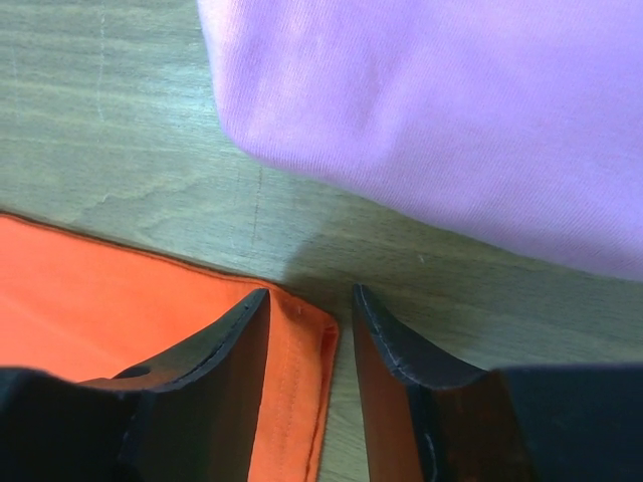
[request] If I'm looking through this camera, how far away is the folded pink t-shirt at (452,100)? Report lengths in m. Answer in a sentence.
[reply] The camera depth at the folded pink t-shirt at (452,100) is 0.091 meters.
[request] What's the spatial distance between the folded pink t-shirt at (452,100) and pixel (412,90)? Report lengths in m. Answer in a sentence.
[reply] The segment joining the folded pink t-shirt at (452,100) and pixel (412,90) has a length of 0.009 meters.
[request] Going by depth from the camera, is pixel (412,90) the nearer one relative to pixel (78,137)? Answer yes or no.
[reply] yes
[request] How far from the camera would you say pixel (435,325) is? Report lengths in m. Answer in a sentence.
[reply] By my estimate, pixel (435,325) is 0.145 meters from the camera.
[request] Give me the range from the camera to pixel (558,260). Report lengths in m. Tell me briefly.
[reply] From the lens, pixel (558,260) is about 0.103 meters away.
